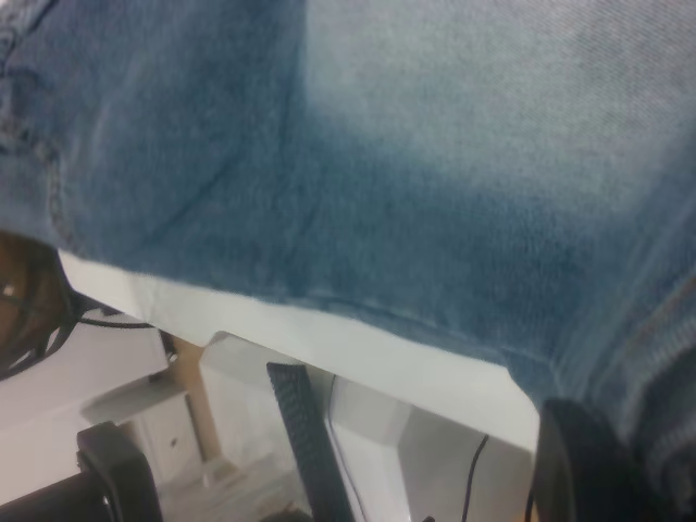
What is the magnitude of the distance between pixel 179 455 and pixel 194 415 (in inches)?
7.93

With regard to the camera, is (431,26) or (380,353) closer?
(431,26)

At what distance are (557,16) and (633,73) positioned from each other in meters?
0.028

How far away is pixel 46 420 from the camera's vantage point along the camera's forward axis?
3210 mm

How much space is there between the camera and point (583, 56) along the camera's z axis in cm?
19.2

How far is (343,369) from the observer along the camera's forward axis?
1.178ft

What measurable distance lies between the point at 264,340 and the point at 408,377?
139 mm

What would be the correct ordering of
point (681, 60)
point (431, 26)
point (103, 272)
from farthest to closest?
point (103, 272)
point (431, 26)
point (681, 60)

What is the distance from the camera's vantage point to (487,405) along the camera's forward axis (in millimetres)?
275

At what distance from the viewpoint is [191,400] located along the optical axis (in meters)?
3.326

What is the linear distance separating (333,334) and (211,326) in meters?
0.165

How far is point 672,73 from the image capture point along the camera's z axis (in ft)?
0.574

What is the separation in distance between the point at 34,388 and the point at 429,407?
10.387 ft

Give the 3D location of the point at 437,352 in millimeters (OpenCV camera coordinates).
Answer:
(42, 38, 290)

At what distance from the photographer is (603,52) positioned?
0.614 feet

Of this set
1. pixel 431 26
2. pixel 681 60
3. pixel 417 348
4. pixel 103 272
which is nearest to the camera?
pixel 681 60

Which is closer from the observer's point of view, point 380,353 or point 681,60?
point 681,60

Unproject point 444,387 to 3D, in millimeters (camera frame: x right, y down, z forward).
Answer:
(45, 54, 295)

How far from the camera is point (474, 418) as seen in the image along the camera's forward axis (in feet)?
0.936

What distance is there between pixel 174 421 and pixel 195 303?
296.1 cm

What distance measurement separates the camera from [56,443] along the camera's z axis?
3317 millimetres

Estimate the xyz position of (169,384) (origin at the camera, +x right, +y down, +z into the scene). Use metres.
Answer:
(-0.876, 0.595, 3.366)
